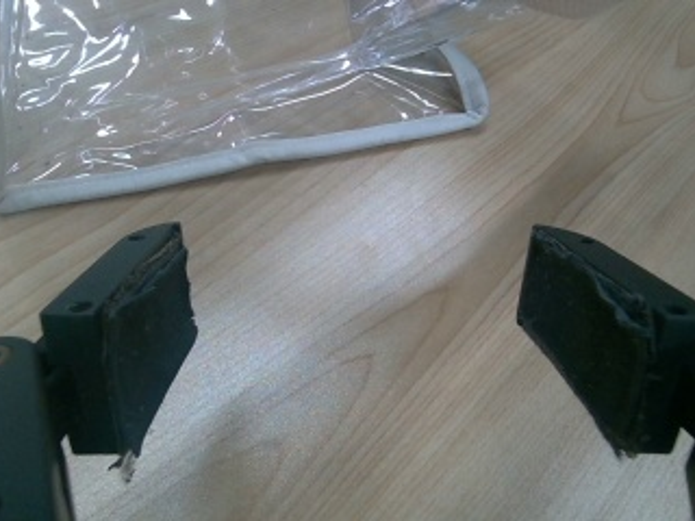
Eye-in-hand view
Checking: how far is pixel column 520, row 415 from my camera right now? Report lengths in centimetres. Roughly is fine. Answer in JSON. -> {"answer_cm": 15}
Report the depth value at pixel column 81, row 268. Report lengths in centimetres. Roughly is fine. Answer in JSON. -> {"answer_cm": 16}
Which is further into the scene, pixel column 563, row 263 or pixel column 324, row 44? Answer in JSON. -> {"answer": "pixel column 324, row 44"}
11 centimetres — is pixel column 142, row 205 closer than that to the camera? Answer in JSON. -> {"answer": false}
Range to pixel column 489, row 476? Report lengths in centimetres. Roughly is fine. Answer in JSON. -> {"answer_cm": 14}
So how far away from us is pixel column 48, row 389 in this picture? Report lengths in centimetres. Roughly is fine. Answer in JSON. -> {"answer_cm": 7}
